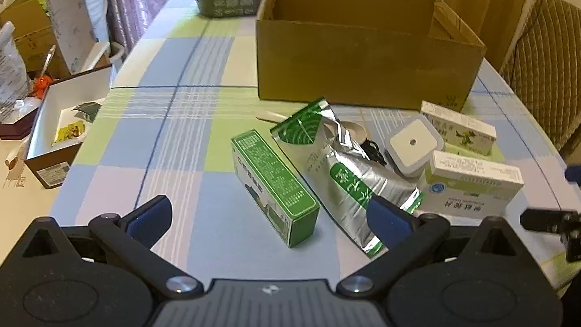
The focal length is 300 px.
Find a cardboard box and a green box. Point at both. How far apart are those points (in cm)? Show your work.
Cardboard box: at (335, 40), depth ~ 36.5 cm
Green box: at (277, 191), depth ~ 26.0 cm
Offset in the image plane ~ 18.2 cm
Depth offset = 36.5 - 26.0 = 10.5 cm
Distance = sqrt(offset in the image plane**2 + depth offset**2) = sqrt(18.2**2 + 10.5**2) = 21.0 cm
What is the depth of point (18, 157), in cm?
67.2
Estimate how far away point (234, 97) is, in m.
0.453
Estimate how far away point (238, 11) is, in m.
0.654
